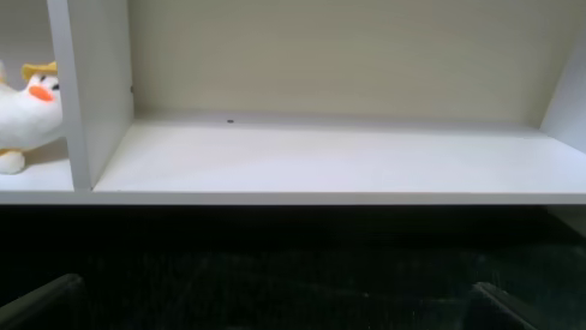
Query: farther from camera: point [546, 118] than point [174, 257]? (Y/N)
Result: Y
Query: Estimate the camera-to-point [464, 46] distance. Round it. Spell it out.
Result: forty-eight centimetres
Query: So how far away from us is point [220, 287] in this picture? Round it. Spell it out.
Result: thirty-four centimetres
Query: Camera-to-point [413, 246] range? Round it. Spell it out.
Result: forty-three centimetres
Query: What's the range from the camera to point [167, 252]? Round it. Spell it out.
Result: thirty-eight centimetres
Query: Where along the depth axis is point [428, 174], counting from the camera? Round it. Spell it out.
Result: thirty-seven centimetres
